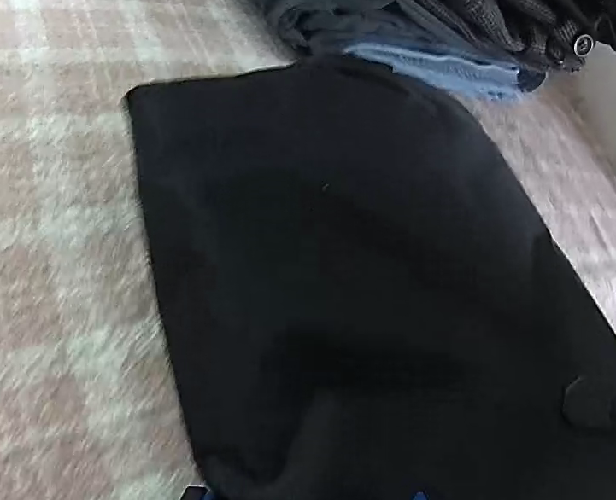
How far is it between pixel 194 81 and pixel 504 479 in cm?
17.2

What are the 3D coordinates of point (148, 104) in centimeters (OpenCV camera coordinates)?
(-5.4, -5.2, 17.3)

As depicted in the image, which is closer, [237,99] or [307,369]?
[307,369]

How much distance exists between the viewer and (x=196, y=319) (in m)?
0.138

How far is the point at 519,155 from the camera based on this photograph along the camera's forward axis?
34.4cm

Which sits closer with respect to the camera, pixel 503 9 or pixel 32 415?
pixel 32 415

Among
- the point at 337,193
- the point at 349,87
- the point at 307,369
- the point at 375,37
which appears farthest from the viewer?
the point at 375,37

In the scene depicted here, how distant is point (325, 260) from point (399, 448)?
0.060 meters

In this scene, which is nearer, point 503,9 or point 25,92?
point 25,92

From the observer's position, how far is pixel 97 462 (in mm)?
107

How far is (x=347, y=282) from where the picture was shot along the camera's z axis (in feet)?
0.521

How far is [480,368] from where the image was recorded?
0.166 m

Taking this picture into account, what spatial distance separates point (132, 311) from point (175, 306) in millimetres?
12

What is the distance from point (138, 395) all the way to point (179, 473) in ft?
0.071

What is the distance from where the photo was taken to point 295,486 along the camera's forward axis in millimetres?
121

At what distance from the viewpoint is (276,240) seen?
15.7 cm

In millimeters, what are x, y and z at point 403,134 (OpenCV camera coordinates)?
(35, -44, 192)

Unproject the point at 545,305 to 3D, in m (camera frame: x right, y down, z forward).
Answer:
(0.093, 0.019, 0.192)

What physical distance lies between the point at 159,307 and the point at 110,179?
45mm

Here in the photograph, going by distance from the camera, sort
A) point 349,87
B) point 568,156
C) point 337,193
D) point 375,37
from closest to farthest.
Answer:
point 337,193
point 349,87
point 375,37
point 568,156

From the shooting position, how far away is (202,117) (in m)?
0.171

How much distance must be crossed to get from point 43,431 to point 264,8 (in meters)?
0.202

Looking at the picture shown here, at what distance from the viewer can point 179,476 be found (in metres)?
0.115
